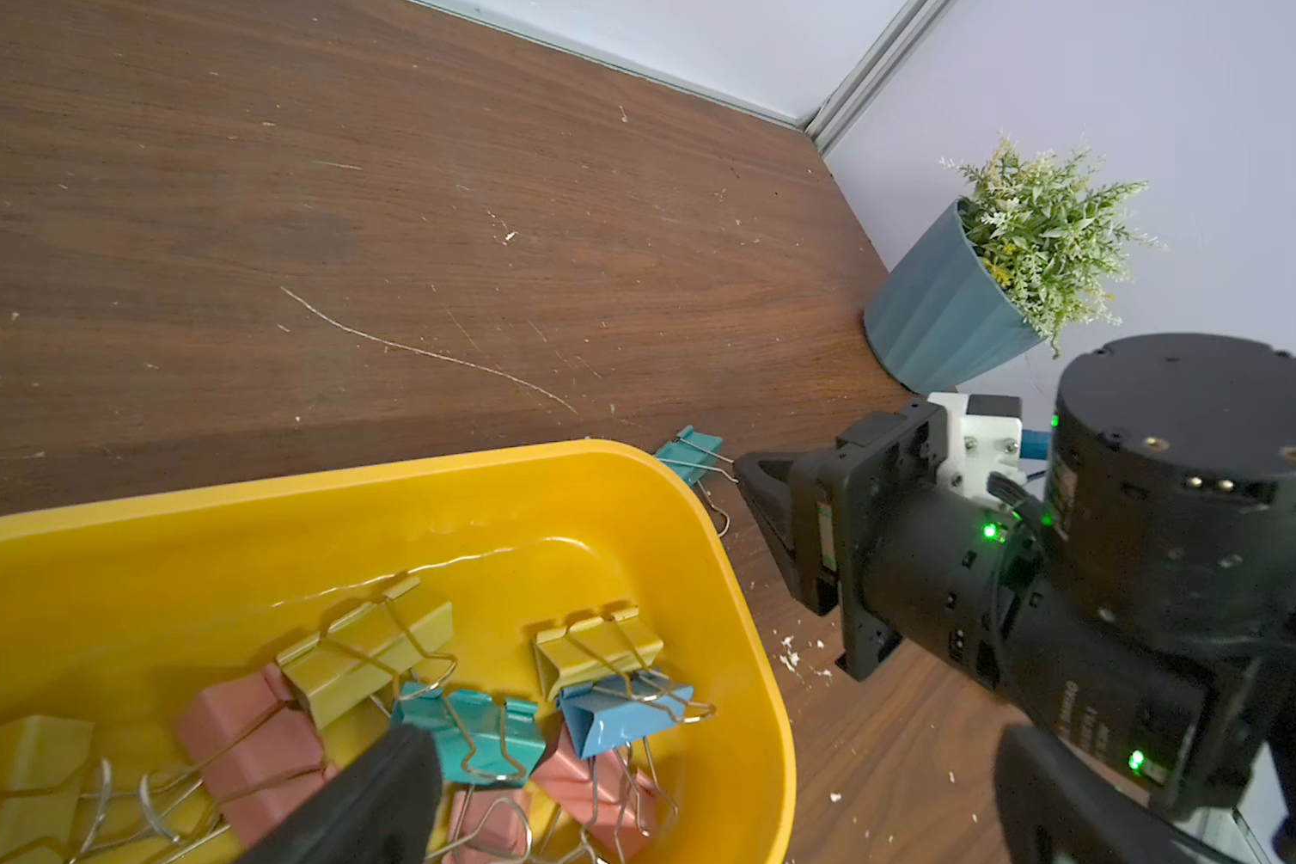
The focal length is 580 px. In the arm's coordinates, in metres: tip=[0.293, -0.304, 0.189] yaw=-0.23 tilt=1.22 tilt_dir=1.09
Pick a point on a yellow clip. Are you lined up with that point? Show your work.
Yellow clip: pixel (343, 662)
Where the gripper would land if lowered straight down: (450, 821)
Error right in the image ~ -0.048 m
Error up in the image ~ 0.040 m
Image right, in the arm's axes = (cos(yaw), sin(yaw)) = (cos(-0.23), sin(-0.23)) = (0.974, -0.228)
Image up, in the arm's axes = (-sin(yaw), cos(yaw)) = (0.228, 0.974)
Move = error right * image right + error up * image up = -0.048 * (0.974, -0.228) + 0.040 * (0.228, 0.974) = (-0.038, 0.050) m
Target = tip + move = (0.293, -0.304) + (-0.038, 0.050) = (0.255, -0.254) m
Length of the move = sqrt((-0.038)**2 + 0.050**2) = 0.063 m
Lined up (within 0.02 m)? 0.063 >= 0.02, so no
